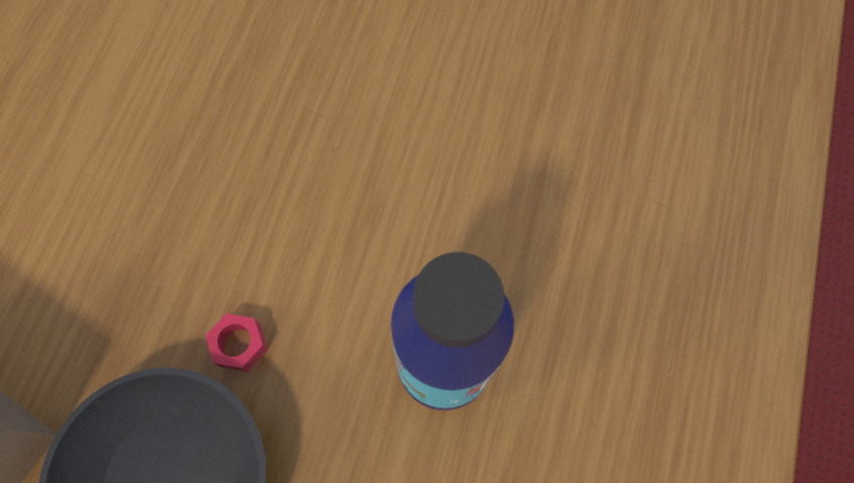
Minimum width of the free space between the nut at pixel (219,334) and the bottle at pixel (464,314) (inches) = 2.7
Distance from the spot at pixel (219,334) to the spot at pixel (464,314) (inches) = 6.8
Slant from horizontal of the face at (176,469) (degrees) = 0
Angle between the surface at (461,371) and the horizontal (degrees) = 69
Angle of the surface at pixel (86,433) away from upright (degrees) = 33
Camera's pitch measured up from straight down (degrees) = 19
